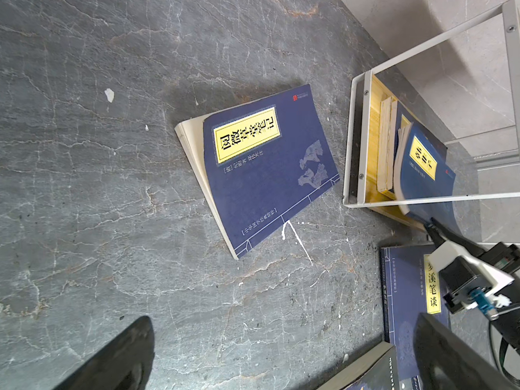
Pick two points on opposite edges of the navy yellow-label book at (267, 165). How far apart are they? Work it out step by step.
Actual size ≈ 12.9 cm
Opposite edges: (240, 105), (291, 218)
Size in pixels = √((291 − 240)² + (218 − 105)²) = 124 px
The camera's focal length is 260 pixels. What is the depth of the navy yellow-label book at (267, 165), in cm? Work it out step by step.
Distance = focal length × actual size / size in pixels = 260 × 12.9 / 124 = 27.0 cm
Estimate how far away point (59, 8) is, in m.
0.196
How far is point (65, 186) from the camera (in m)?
0.185
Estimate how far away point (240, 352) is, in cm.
25.2
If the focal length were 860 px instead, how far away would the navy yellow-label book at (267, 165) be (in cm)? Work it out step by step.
Distance = focal length × actual size / size in pixels = 860 × 12.9 / 124 = 89.5 cm
